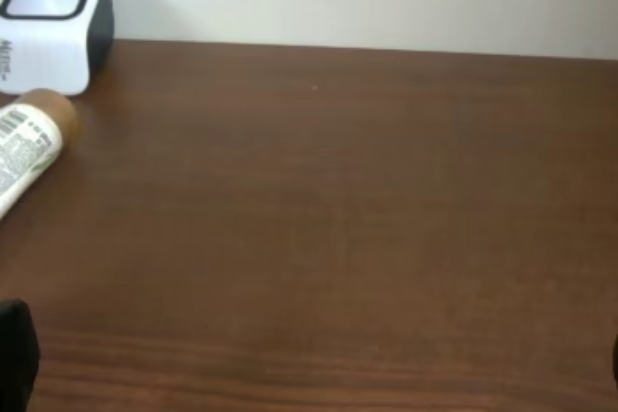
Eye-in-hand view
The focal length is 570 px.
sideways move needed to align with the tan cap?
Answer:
Left by 0.193 meters.
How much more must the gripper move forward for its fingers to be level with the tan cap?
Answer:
0.299 meters.
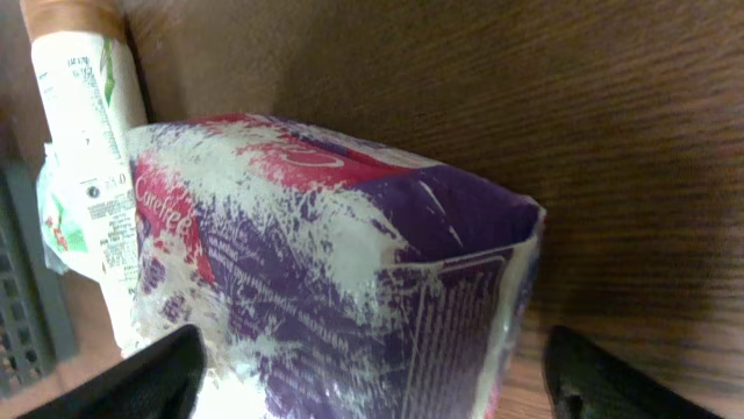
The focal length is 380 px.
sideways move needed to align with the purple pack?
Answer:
Left by 0.005 meters.
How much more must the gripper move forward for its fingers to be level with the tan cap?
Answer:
0.156 meters.
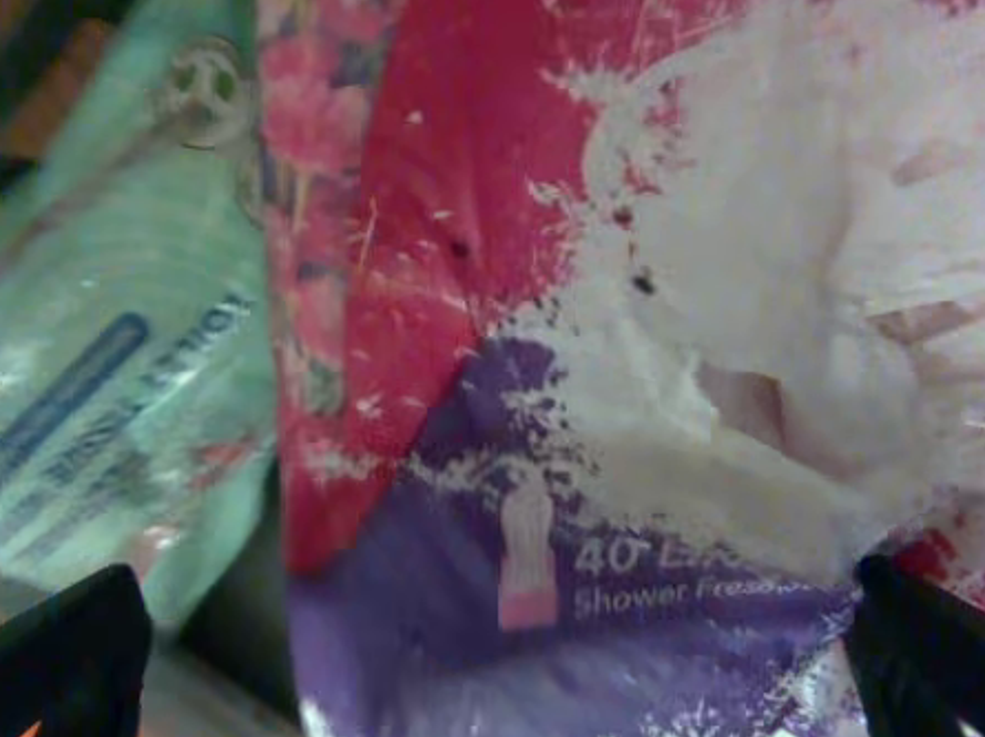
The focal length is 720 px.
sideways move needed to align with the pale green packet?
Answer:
Left by 0.065 meters.
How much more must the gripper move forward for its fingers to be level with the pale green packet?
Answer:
0.017 meters.
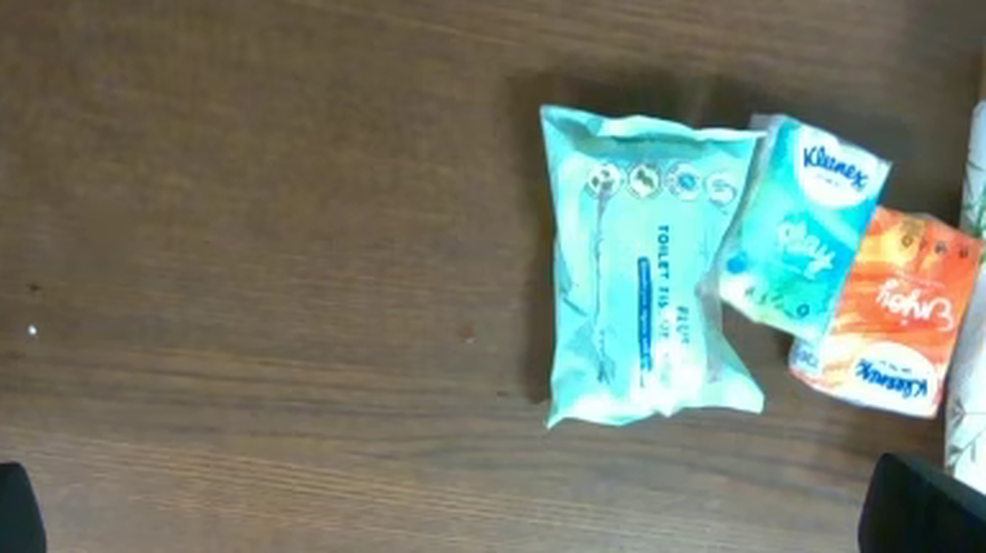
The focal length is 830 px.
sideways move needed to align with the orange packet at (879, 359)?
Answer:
Right by 0.166 meters.
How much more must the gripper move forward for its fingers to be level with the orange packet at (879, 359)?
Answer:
0.196 meters.
